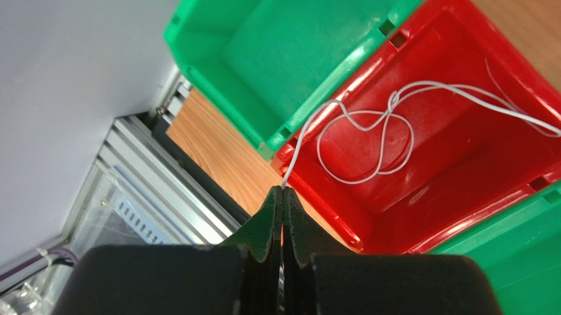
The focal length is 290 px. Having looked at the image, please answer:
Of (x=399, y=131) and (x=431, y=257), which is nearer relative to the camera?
(x=431, y=257)

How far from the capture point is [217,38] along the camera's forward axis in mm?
249

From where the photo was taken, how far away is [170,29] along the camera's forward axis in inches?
8.05

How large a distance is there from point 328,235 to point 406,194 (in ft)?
0.652

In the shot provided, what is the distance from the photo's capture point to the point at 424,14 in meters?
0.149

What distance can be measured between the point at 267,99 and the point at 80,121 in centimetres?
21.1

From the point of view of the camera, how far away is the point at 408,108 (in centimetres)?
23.6

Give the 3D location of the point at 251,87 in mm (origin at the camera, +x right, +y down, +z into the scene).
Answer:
(-32, -71, 279)

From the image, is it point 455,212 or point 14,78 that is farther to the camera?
point 14,78

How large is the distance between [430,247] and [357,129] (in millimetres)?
113

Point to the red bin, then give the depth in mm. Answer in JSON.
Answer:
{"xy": [461, 197], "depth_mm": 194}

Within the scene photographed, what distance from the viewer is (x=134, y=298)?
30 millimetres

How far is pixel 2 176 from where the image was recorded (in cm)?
28.6

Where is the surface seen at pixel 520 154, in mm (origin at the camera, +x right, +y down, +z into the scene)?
(149, -4, 178)

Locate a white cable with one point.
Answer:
[393,99]

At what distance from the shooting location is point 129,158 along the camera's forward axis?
0.368 meters

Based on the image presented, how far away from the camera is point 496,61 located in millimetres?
144

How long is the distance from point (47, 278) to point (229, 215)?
46.8cm

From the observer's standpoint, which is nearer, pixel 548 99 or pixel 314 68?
pixel 548 99
